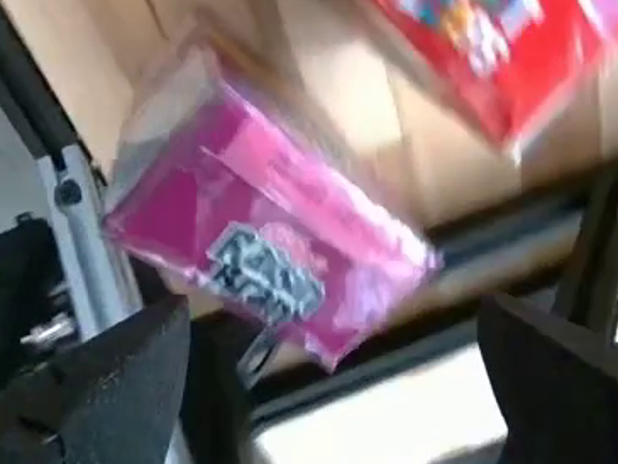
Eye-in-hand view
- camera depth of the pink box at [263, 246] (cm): 11.6
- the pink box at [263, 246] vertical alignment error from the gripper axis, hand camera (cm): up 0.9
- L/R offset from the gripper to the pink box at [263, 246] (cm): left 1.7
